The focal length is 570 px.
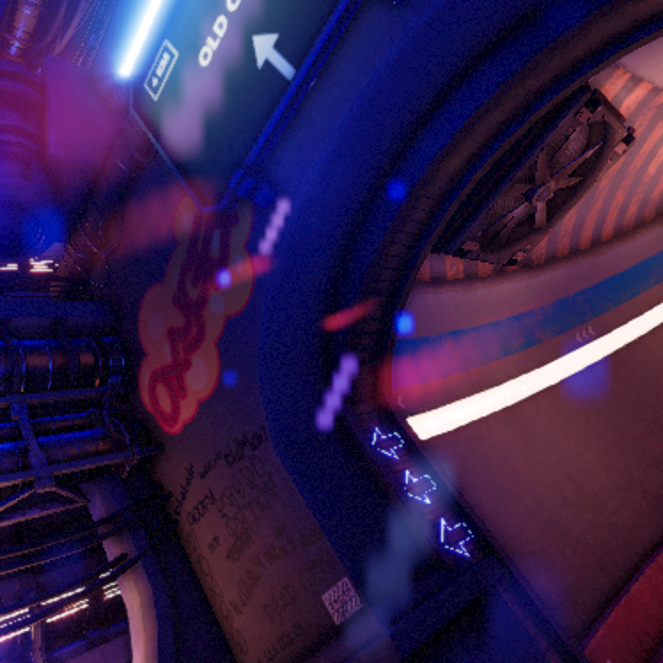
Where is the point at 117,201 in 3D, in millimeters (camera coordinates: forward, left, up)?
(16123, 6294, 3863)

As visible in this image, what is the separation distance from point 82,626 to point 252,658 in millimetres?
5425

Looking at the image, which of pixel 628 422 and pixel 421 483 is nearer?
pixel 421 483

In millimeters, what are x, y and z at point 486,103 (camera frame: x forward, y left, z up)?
(12539, -3427, 5108)

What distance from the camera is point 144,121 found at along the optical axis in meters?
15.0

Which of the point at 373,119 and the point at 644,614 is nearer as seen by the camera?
the point at 373,119

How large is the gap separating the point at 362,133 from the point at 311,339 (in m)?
5.33

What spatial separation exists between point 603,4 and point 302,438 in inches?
440

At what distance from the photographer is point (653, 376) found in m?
26.6

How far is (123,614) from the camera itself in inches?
659

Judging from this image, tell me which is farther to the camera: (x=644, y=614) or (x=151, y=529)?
(x=644, y=614)

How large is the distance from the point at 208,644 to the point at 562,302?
1971 centimetres

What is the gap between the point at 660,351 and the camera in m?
27.8

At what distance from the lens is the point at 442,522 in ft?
48.5

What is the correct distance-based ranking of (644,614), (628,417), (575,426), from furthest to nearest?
(628,417) > (575,426) > (644,614)

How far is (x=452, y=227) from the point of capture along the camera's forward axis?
16.2 meters

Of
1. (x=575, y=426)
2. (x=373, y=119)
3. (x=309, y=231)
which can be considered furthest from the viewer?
(x=575, y=426)

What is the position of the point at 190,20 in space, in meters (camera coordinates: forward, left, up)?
(13.82, 3.61, 7.96)

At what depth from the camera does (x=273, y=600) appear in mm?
13233

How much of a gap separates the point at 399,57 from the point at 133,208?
937cm

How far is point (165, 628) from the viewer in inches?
524

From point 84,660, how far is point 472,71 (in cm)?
1740

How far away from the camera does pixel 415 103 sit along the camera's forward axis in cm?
1257
